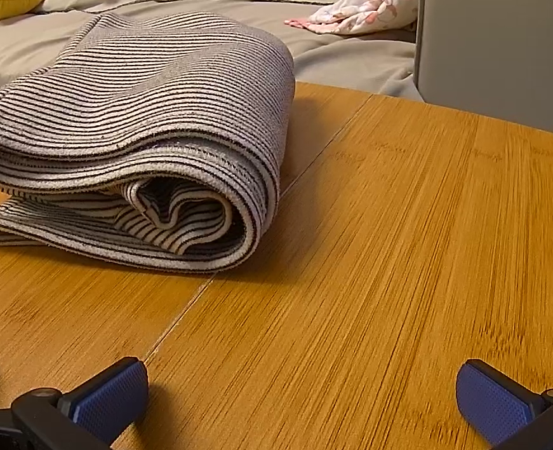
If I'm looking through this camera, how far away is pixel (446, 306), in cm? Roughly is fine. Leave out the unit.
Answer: 18
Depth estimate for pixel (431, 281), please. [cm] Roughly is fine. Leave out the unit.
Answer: 19
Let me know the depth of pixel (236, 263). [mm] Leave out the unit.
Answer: 194
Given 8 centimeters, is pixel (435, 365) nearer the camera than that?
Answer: no
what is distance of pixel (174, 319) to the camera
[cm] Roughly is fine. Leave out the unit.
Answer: 18
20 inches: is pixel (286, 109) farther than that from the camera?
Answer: no
